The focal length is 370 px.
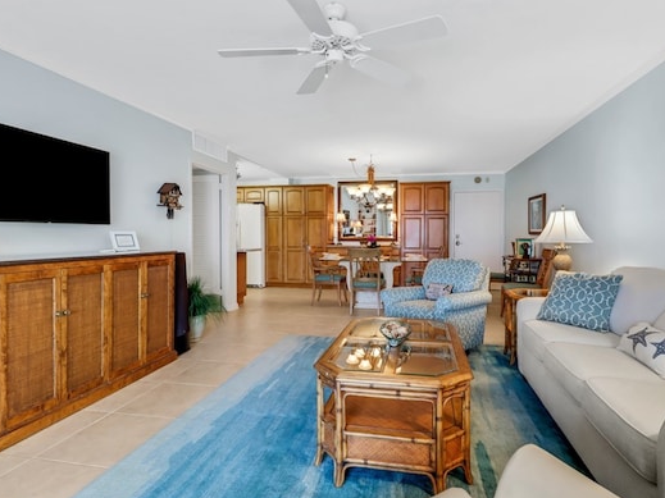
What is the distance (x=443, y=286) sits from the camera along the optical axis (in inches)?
149

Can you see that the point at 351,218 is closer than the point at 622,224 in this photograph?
No

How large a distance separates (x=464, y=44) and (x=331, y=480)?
267 cm

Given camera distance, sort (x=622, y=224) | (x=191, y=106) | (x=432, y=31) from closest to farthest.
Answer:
(x=432, y=31) → (x=622, y=224) → (x=191, y=106)

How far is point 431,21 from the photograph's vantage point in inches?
67.7

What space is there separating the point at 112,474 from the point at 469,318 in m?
2.89

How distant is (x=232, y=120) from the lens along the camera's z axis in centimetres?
416

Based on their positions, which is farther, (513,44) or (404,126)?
(404,126)

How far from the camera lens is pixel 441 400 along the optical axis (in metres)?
1.63

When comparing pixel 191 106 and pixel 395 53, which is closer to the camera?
pixel 395 53

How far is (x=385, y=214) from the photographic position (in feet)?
26.0

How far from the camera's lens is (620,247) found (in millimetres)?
3085

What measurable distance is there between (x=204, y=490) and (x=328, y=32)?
236cm

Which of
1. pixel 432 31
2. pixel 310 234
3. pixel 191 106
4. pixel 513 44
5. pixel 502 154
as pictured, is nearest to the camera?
pixel 432 31

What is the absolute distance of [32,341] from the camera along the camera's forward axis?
7.56 feet

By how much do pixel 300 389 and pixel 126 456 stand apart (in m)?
1.16

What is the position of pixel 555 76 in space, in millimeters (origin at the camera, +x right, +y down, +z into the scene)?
(1764, -1364, 2850)

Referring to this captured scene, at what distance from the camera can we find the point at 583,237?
3.14 meters

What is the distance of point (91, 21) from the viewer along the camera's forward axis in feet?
7.39

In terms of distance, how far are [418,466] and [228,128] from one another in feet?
13.3

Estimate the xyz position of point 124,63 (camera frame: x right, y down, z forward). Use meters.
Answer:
(-1.50, -1.35, 2.78)

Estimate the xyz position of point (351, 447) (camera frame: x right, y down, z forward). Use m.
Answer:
(0.09, 0.93, 1.73)

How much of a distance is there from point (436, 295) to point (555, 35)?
2.40 metres
